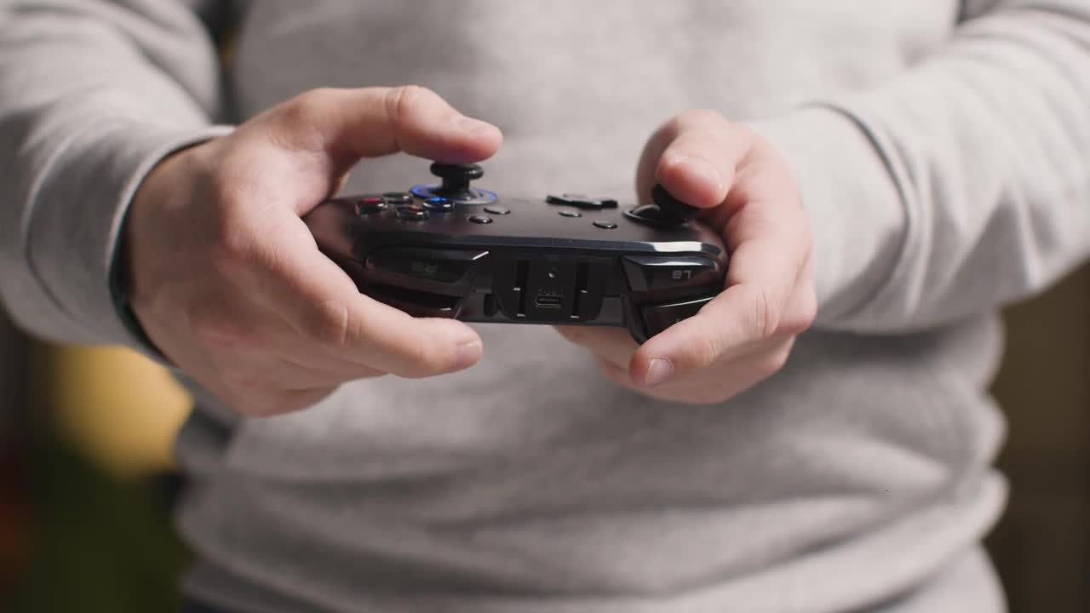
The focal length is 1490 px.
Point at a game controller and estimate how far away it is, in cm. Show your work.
Pixel: (524, 254)
Opposite edges: (314, 235), (723, 274)
Size in pixels = sqrt((723 - 314)**2 + (274 - 235)**2) = 411 px
Real size ~ 15.0 cm
Distance = focal length * real size / size in pixels = 1490 * 15.0 / 411 = 54.4 cm
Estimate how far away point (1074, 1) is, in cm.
73.4
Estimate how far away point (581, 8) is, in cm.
73.2
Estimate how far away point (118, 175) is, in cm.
60.2
